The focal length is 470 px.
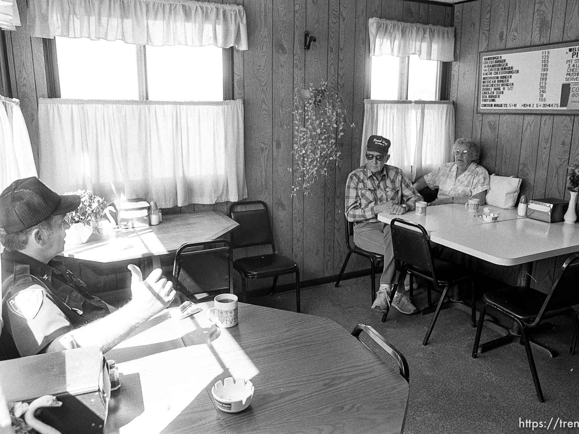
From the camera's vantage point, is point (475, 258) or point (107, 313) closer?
point (107, 313)

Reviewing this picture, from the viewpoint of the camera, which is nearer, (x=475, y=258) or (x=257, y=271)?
(x=257, y=271)

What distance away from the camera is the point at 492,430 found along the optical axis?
7.85 ft

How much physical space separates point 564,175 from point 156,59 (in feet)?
10.8

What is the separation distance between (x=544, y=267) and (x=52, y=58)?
4.08m

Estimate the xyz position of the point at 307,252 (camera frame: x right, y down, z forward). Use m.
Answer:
(0.17, 0.33, 4.34)

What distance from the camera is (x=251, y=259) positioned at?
12.2 ft

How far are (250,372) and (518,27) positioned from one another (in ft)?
13.0

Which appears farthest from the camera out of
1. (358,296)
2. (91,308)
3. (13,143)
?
(358,296)

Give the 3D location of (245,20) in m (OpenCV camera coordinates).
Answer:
(-0.34, -1.51, 3.62)

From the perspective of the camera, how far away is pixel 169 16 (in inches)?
132

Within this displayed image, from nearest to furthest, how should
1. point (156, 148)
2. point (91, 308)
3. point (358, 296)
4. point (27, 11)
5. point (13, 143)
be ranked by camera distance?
point (91, 308), point (13, 143), point (27, 11), point (156, 148), point (358, 296)

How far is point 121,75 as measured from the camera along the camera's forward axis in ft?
11.1

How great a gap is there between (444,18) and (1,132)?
4056 mm

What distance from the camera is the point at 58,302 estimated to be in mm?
1575

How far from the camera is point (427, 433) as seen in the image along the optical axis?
7.79ft

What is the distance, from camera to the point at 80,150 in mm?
3279

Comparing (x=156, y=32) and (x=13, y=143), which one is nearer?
(x=13, y=143)

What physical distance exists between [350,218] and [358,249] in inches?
10.7

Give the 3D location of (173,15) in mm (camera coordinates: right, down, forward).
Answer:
(-824, -1435, 3363)

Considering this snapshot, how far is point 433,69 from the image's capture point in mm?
4708

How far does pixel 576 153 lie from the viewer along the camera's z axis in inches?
145

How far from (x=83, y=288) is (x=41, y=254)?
343 mm
